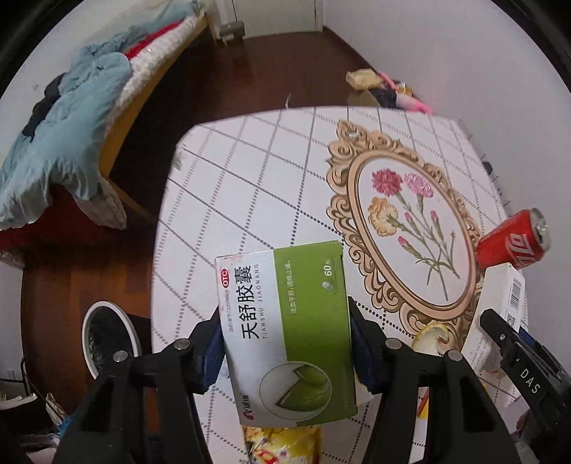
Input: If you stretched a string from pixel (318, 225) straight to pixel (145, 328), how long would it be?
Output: Around 523 mm.
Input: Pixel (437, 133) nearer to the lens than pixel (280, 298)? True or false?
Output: false
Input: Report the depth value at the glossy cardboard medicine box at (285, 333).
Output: Looks like 88 mm.
